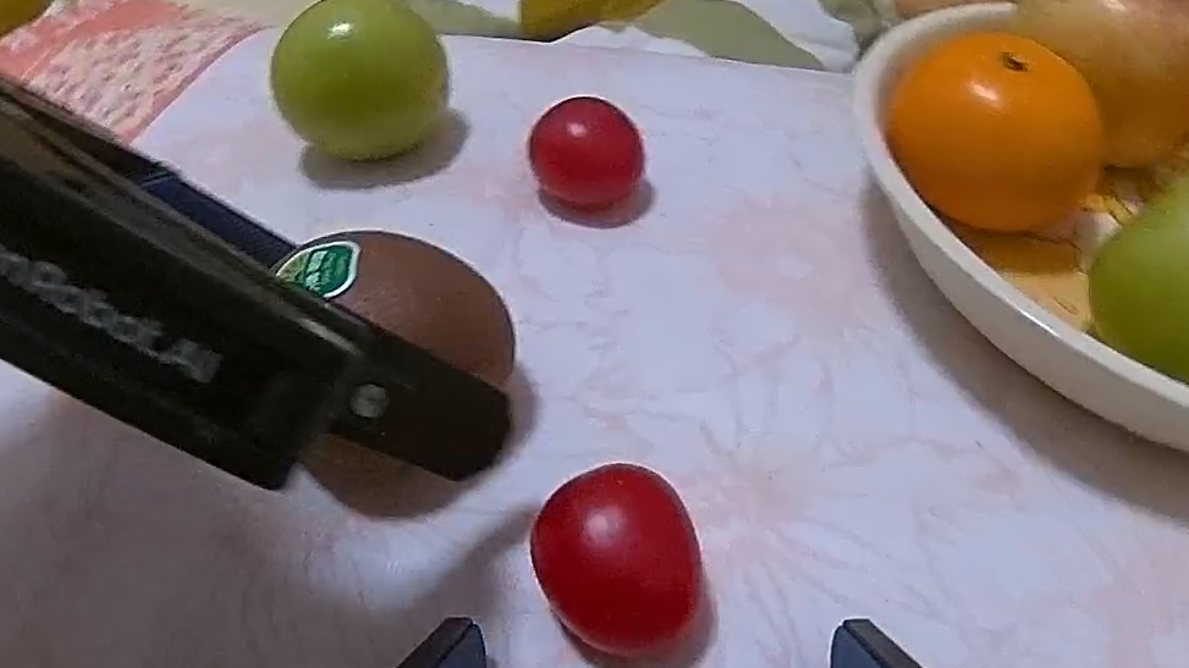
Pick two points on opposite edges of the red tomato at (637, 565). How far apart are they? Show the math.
Physical size ≈ 2.9 cm
Edge pixels: (546, 602), (699, 541)
Size in the image = √((699 - 546)² + (602 - 541)²) = 165 px
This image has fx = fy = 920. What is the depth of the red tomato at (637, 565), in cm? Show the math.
Depth = focal length · physical size / size in the image = 920 · 2.9 / 165 = 16.2 cm
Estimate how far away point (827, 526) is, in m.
0.186
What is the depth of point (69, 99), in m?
0.316
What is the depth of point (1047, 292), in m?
0.225
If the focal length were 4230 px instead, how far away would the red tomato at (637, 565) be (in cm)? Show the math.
Depth = focal length · physical size / size in the image = 4230 · 2.9 / 165 = 74.3 cm
